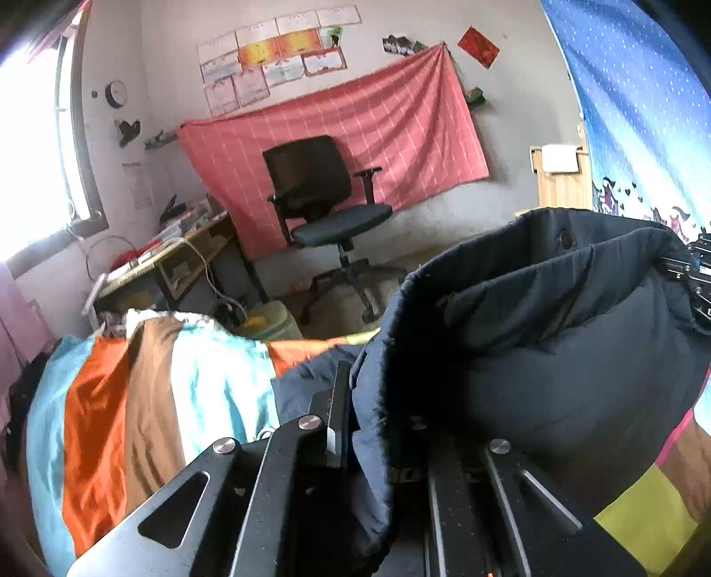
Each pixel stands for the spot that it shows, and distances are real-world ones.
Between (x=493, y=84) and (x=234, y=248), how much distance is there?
2348 mm

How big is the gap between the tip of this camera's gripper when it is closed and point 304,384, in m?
0.27

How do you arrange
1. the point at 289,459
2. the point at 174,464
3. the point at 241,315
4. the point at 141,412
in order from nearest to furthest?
the point at 289,459 < the point at 174,464 < the point at 141,412 < the point at 241,315

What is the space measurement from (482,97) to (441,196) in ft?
2.92

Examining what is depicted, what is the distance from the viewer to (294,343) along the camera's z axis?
55.7 cm

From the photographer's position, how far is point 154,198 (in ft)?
3.89

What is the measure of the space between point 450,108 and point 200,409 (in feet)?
7.16

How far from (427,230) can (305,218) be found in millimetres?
916

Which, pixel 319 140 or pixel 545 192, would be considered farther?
pixel 319 140

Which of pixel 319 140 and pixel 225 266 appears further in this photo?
pixel 225 266

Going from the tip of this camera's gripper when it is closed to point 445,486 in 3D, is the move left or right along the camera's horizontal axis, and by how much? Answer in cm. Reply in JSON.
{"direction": "right", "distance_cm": 2.1}

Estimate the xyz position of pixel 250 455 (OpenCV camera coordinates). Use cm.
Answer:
(-3.2, 4.6, 6.7)

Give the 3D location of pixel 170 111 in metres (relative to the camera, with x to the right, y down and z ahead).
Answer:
(-1.238, -1.257, 1.164)

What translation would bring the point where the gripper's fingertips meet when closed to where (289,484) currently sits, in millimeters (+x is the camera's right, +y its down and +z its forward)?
(-15, 8, -79)

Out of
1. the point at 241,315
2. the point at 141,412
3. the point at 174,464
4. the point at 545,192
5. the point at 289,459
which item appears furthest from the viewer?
the point at 545,192

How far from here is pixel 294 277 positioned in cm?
189.5

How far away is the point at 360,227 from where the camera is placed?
4.123 ft

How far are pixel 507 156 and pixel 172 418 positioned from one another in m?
2.47

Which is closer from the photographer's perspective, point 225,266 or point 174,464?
point 174,464

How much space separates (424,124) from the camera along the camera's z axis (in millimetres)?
1575

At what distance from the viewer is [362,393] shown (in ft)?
0.29

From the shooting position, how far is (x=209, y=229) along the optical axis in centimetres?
120.8

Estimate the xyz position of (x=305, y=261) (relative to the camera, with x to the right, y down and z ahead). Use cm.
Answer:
(-35.6, -26.4, 185.7)

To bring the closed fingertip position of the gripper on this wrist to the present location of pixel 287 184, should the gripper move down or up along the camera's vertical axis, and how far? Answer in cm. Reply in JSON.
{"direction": "up", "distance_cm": 68.3}

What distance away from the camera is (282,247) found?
1.69m

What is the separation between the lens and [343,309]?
62.61 inches

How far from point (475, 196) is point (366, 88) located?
3.753 feet
